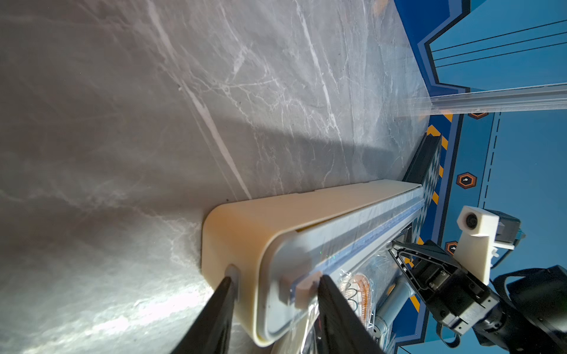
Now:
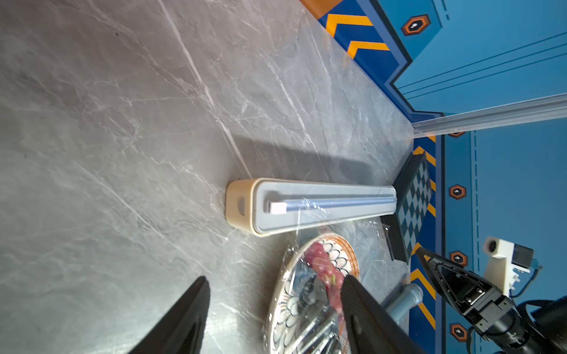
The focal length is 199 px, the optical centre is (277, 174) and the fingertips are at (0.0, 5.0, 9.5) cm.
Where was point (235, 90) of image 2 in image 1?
[221, 23]
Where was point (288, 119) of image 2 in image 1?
[310, 90]
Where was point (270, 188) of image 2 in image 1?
[294, 246]
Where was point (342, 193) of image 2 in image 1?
[375, 216]
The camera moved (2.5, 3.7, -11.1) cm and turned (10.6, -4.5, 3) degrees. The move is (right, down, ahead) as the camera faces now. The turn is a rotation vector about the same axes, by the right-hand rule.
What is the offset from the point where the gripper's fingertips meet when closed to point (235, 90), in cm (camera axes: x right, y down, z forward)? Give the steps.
In image 1: (221, 23)
Lens distortion: small, but non-square pixels can throw off triangulation
Depth by eye ≈ 24.6 cm
Right of the camera ≈ -5.2 cm
Down from the camera ≈ -9.7 cm
Offset = (right, down, depth) - fingertips = (-5.2, -9.7, 24.6) - (0.0, 5.0, 9.5) = (-5.2, -14.7, 15.1) cm
If I closed now, would that point be between the fingertips? no
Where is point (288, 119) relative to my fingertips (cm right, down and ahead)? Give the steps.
In image 1: (310, 90)
Lens distortion: small
Without the rotation = (310, 90) rotated by (-10.6, 4.5, -3) degrees = (321, 128)
Parallax in x = 321 - 288 = 33 px
Pixels from centre = 321 - 277 = 44 px
Depth = (focal length · move right - pixels from centre · move ahead) / parallax = (199 · 2.5 - 44 · (-11.1)) / 33 = (497.5 - (-488.4)) / 33 = 985.9 / 33 = 29.9 cm
Right of the camera ≈ 1.7 cm
Down from the camera ≈ -7.6 cm
Offset = (right, down, depth) - fingertips = (1.7, -7.6, 29.9) - (0.0, 5.0, 9.5) = (1.7, -12.6, 20.4) cm
If I closed now, would that point be between the fingertips? no
